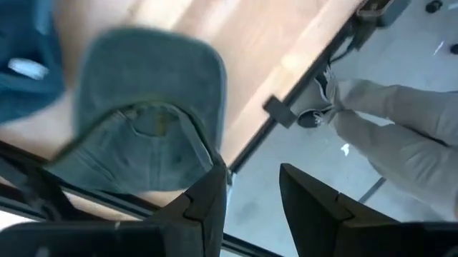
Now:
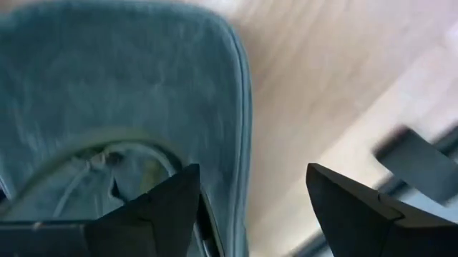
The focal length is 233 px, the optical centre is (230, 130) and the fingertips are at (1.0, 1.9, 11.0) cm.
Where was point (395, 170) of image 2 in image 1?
[270, 113]
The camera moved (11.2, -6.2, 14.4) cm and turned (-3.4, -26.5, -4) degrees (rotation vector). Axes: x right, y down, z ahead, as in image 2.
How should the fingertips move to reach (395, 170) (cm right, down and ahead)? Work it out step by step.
In image 1: (270, 113)
Lens distortion: small
Without the rotation = (270, 113) rotated by (3.4, 26.5, 4) degrees = (404, 101)
Disparity in y = 101 - 170 = -69 px
Pixels from centre = 101 - 130 = -29 px
Depth = (focal length * move down - pixels from centre * move ahead) / disparity = (233 * (-6.2) - (-29) * 14.4) / (-69) = (-1444.6 - (-417.6)) / (-69) = -1027 / (-69) = 14.9 cm
Right of the camera = (x - centre x) * depth / focal length = (395 - 230) * 14.9 / 233 = 10.6 cm
Down from the camera = (y - centre y) * depth / focal length = (170 - 130) * 14.9 / 233 = 2.6 cm
Offset = (right, down, depth) - fingertips = (10.6, 2.6, 14.9) - (1.0, 1.9, 11.0) = (9.6, 0.7, 3.9) cm
Would closing now pinch that exact spot? no
